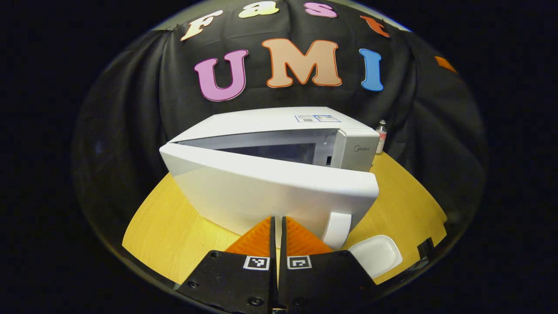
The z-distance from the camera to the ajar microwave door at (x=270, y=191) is 12.9 cm.
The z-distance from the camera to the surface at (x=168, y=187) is 43.0 cm.
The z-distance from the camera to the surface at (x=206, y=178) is 16.1 cm.
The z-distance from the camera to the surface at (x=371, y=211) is 30.1 cm.
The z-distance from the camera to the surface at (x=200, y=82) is 53.1 cm.
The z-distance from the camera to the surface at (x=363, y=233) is 24.8 cm.
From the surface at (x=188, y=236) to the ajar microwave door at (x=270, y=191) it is 32.6 cm.
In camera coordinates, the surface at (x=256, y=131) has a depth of 21.9 cm.
